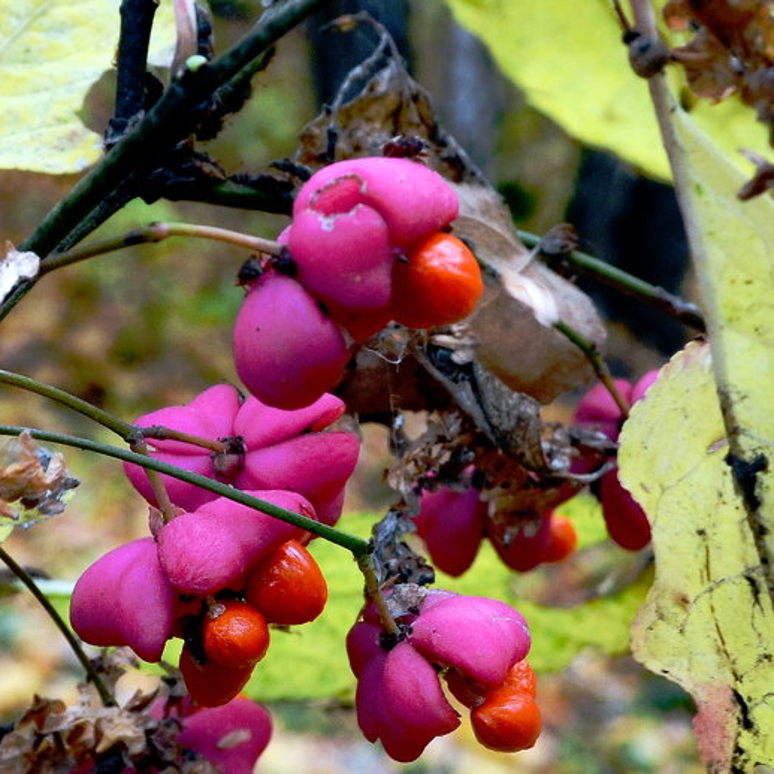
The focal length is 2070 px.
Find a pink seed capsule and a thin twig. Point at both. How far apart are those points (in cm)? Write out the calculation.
Pink seed capsule: at (386, 194), depth ≈ 17.2 cm
Thin twig: at (150, 466), depth ≈ 17.1 cm
Difference across the image ≈ 3.0 cm
Depth difference = 17.2 − 17.1 = 0.1 cm
Total distance = √(difference across the image² + depth difference²) = √(3.0² + 0.1²) = 3.0 cm
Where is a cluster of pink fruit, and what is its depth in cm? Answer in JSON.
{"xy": [262, 556], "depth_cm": 17.8}
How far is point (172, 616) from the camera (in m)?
0.176
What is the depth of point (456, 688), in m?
0.185
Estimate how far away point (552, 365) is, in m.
0.207
